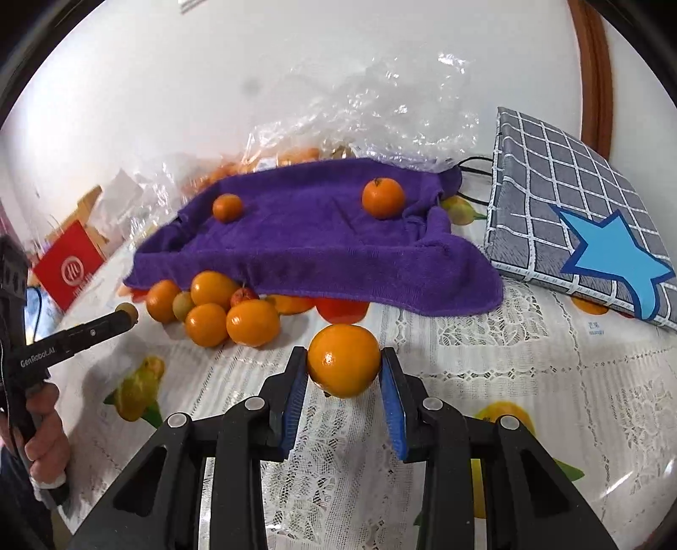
Question: please estimate depth for the spot at pixel [537, 224]
Report lengths in cm.
Answer: 18.3 centimetres

Question: Work out which of the spot at pixel [434, 209] and the spot at pixel [414, 395] is closer to the camera.
Answer: the spot at pixel [414, 395]

Question: Could you estimate how far the spot at pixel [420, 292] is from the camera in cm?
Answer: 15.8 centimetres

Question: Which has the larger distance to the camera, the spot at pixel [348, 190] or the spot at pixel [168, 395]?
Answer: the spot at pixel [348, 190]

Question: Straight-line distance, the spot at pixel [348, 190] to the spot at pixel [420, 292] in cm?
Answer: 20.2 centimetres

